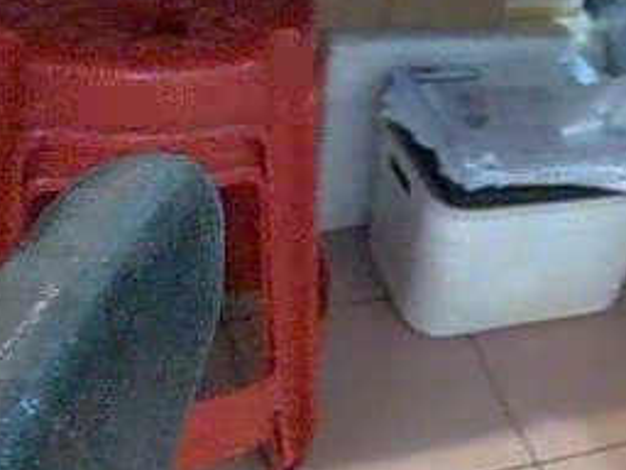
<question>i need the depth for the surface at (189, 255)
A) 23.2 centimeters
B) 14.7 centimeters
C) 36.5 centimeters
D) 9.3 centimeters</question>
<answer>D)</answer>
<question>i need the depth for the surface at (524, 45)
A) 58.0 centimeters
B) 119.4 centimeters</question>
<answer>B)</answer>
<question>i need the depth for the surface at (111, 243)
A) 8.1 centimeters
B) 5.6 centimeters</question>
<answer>A)</answer>
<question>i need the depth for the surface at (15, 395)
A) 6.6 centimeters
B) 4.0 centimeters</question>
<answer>A)</answer>
